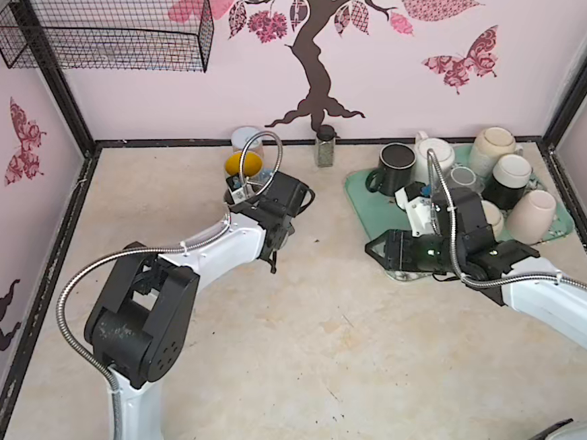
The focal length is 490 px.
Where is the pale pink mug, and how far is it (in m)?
(534, 216), 0.988 m
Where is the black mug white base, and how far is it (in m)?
(511, 175), 1.034 m
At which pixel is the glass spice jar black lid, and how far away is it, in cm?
(326, 134), 112.9 cm
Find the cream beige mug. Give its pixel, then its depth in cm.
(494, 142), 110.6 cm
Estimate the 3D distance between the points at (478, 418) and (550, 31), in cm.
81.9
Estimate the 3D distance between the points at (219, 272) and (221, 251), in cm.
3.0
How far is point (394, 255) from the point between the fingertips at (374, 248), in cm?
8.9
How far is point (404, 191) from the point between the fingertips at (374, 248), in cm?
12.2
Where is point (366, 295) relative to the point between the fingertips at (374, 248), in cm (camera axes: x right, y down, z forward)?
0.0, 10.5, 10.3
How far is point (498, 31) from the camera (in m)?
1.067
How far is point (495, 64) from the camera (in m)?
1.141
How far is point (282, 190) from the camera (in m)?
0.778
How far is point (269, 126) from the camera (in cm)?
123.9
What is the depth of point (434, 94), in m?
1.189
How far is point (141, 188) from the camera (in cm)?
114.1
